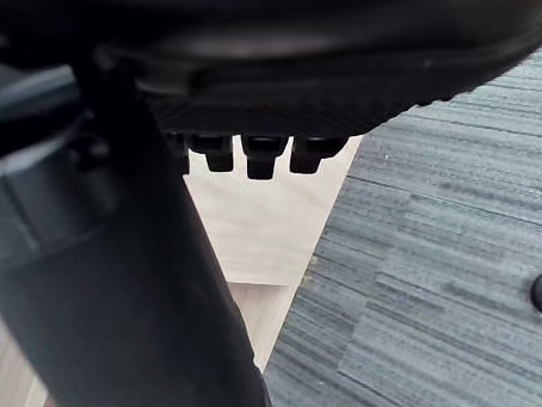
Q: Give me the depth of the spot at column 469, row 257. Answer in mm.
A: 557mm.
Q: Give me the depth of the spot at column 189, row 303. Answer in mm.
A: 53mm.
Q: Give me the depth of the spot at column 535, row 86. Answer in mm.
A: 567mm.
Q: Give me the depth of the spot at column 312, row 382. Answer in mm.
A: 621mm.
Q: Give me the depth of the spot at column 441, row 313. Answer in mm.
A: 557mm.
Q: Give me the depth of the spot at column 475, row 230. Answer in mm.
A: 561mm.
